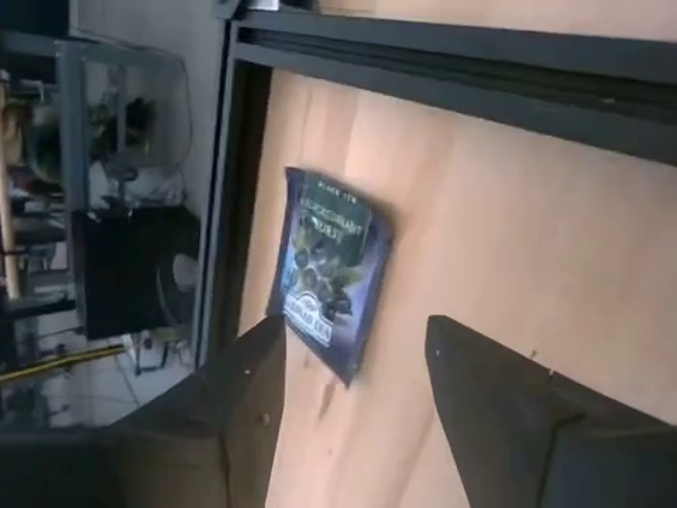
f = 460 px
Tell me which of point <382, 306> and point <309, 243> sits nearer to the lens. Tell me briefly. Point <382, 306> is in front.
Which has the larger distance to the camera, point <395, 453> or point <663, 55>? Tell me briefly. Point <395, 453>, by depth.
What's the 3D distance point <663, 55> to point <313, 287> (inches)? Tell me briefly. I get 5.5 in.
